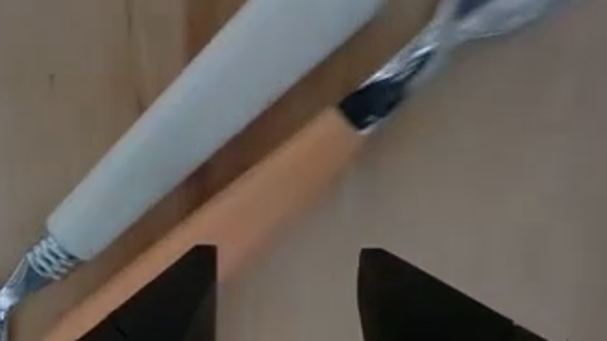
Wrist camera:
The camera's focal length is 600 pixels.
Lining up with the orange-handled fork near (287, 171) — what's the left/right and up/down move for the gripper?
left: 2 mm and up: 16 mm

How close are the fingertips to the white-handled fork near (224, 99), distance-wise?
about 37 mm

